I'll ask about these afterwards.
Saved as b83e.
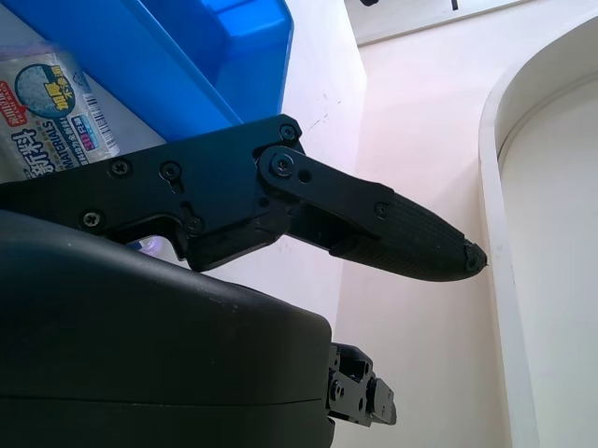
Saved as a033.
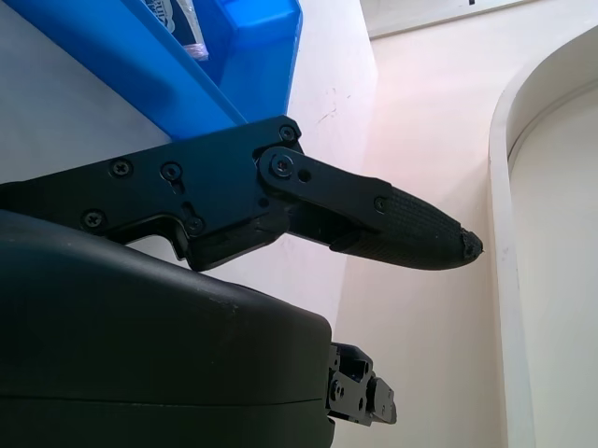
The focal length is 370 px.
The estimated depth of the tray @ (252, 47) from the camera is 33.4 centimetres.
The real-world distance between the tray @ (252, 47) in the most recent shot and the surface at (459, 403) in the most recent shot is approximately 48.0 centimetres.
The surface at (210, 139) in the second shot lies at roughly 8.3 centimetres from the camera.
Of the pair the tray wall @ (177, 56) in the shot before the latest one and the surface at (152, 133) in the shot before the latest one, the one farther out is the surface at (152, 133) in the shot before the latest one.
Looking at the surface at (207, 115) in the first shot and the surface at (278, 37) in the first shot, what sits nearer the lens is the surface at (207, 115) in the first shot.
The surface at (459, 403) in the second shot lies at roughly 46.6 centimetres from the camera.
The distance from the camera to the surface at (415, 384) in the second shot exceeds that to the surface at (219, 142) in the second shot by 41.3 centimetres.
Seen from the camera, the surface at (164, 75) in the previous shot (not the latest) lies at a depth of 21.1 centimetres.
